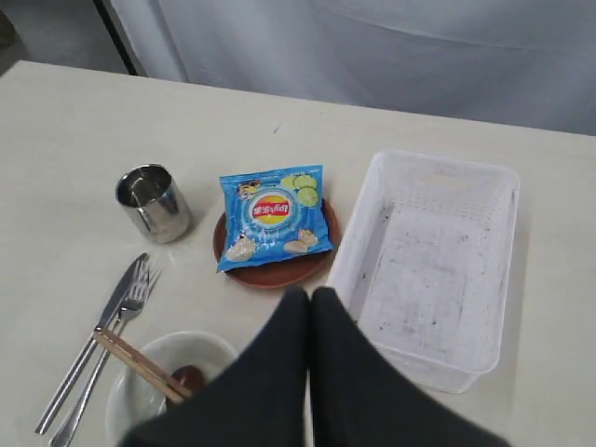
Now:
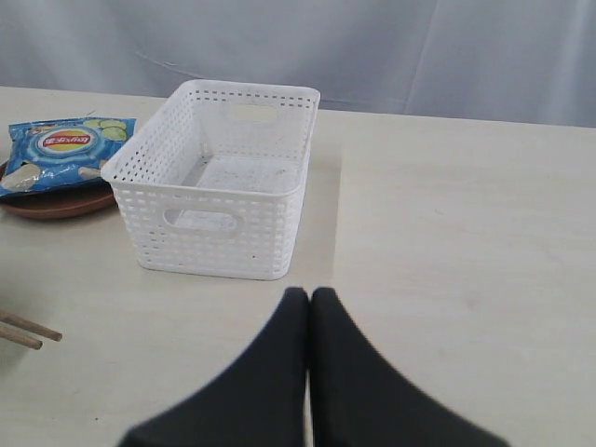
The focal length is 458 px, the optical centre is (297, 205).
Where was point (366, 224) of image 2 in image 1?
[552, 332]
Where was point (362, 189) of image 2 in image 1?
[552, 275]
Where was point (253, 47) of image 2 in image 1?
out of view
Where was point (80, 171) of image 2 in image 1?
[285, 248]
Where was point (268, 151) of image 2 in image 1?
[451, 210]
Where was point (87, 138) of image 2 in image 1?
[286, 205]
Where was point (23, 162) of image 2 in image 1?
[240, 235]
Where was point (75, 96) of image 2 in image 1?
[261, 104]
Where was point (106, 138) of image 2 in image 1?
[302, 204]
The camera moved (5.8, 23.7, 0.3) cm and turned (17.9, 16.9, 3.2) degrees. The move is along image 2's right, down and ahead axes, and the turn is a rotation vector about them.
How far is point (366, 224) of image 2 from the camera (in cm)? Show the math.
In image 1: (552, 332)
Lens distortion: small
With the camera's turn undone = (552, 332) rotated by (-17.9, -16.9, -3.2) degrees = (427, 468)
Disparity in y = 468 - 224 = 244 px
Pixels from centre = 468 - 205 = 263 px
Depth = (focal length · move down - pixels from centre · move ahead) / disparity = (458 · 23.7 - 263 · 0.3) / 244 = (10854.6 - 78.9) / 244 = 10775.7 / 244 = 44.2 cm
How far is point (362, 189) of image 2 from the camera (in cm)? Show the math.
In image 1: (552, 275)
Lens distortion: small
With the camera's turn undone = (552, 275) rotated by (-17.9, -16.9, -3.2) degrees = (417, 406)
Disparity in y = 406 - 189 = 217 px
Pixels from centre = 406 - 205 = 201 px
Depth = (focal length · move down - pixels from centre · move ahead) / disparity = (458 · 23.7 - 201 · 0.3) / 217 = (10854.6 - 60.3) / 217 = 10794.3 / 217 = 49.7 cm
